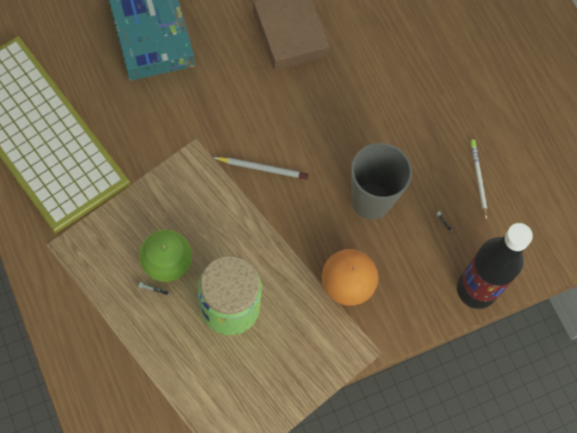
<question>Let me know the depth of pixel <44, 239>. Answer in m.</question>
<answer>1.43 m.</answer>
<question>Let me know the depth of the pencil @ <479, 176>. Answer in m.</question>
<answer>1.49 m.</answer>
<question>Let me know the depth of the jar @ <229, 295>. Answer in m.</question>
<answer>1.29 m.</answer>
<question>Let me know the depth of the bottle @ <494, 267>. Answer in m.</question>
<answer>1.29 m.</answer>
<question>Let me know the depth of pixel <244, 265>. Answer in m.</question>
<answer>1.31 m.</answer>
<question>Let me know the depth of the cup @ <379, 179>. Answer in m.</question>
<answer>1.47 m.</answer>
<question>Estimate the camera's range to pixel <300, 11>. Answer in m.</question>
<answer>1.55 m.</answer>
<question>Camera distance of pixel <221, 272>? Answer in m.</question>
<answer>1.30 m.</answer>
